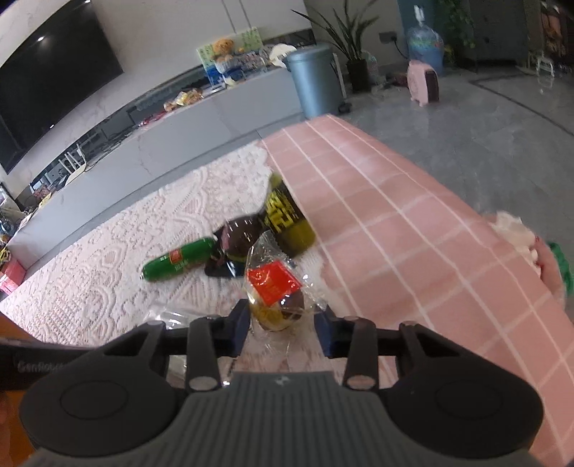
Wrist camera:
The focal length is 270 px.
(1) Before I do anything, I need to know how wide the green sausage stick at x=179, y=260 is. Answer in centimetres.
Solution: 2.3 cm
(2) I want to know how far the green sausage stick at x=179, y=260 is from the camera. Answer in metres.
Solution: 0.231 m
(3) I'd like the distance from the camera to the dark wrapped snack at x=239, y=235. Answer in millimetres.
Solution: 214 mm
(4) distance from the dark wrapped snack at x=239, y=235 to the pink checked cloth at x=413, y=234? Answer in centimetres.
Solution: 13.9 cm
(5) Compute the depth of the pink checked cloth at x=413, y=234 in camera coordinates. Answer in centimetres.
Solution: 19.5 cm
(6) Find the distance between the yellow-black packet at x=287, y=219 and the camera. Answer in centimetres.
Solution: 20.6 cm
